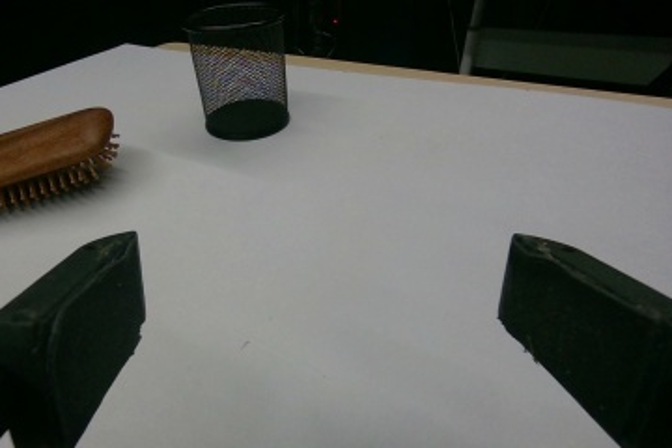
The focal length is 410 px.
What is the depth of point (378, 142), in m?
0.350
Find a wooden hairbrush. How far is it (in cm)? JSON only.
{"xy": [40, 161], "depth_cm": 27.8}
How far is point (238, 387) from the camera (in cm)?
18.3
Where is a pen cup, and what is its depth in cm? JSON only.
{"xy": [234, 32], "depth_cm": 31.0}
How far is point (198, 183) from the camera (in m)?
0.319
